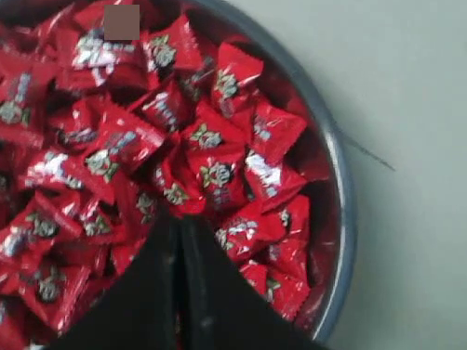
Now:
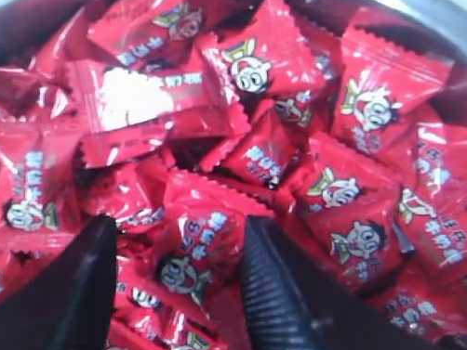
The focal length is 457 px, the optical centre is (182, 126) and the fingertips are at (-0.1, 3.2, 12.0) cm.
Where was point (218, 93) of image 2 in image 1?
[143, 61]
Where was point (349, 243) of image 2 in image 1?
[210, 174]
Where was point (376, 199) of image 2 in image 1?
[230, 149]
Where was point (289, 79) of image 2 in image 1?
[186, 63]
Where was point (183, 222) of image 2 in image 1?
[108, 133]
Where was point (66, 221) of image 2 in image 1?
[34, 124]
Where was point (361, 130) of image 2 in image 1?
[222, 99]
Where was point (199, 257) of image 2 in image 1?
[114, 154]
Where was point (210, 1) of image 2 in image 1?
[146, 10]
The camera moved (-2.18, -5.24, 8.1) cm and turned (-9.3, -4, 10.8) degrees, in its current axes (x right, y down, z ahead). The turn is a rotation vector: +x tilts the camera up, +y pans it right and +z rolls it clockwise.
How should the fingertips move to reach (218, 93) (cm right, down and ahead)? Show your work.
Same point in image 1: (143, 61)
Lens distortion: small
Corrected for the turn = (143, 61) rotated by (9.3, 4, -10.8) degrees = (155, -10)
Disparity in y = -10 - 93 = -103 px
Pixels from centre = -10 - 126 = -136 px
Depth = (focal length * move down - pixels from centre * move ahead) / disparity = (457 * (-5.24) - (-136) * 8.1) / (-103) = (-2394.68 - (-1101.6)) / (-103) = -1293.08 / (-103) = 12.6 cm
Right of the camera = (x - centre x) * depth / focal length = (218 - 182) * 12.6 / 457 = 1.0 cm
Down from the camera = (y - centre y) * depth / focal length = (93 - 126) * 12.6 / 457 = -0.9 cm
Offset = (right, down, depth) - fingertips = (1.0, -0.9, 12.6) - (-0.1, 3.2, 12.0) = (1.1, -4.1, 0.6) cm
Between the fingers? no
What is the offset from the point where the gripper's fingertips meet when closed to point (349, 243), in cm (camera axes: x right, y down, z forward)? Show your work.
Same point in image 1: (210, 174)
Lens distortion: small
Corrected for the turn = (210, 174) rotated by (9.3, 4, -10.8) degrees = (244, 91)
Disparity in y = 91 - 243 = -152 px
Pixels from centre = 91 - 126 = -35 px
Depth = (focal length * move down - pixels from centre * move ahead) / disparity = (457 * (-5.24) - (-35) * 8.1) / (-152) = (-2394.68 - (-283.5)) / (-152) = -2111.18 / (-152) = 13.9 cm
Right of the camera = (x - centre x) * depth / focal length = (349 - 182) * 13.9 / 457 = 5.1 cm
Down from the camera = (y - centre y) * depth / focal length = (243 - 126) * 13.9 / 457 = 3.6 cm
Offset = (right, down, depth) - fingertips = (5.1, 3.6, 13.9) - (-0.1, 3.2, 12.0) = (5.2, 0.4, 1.9) cm
Between the fingers? no
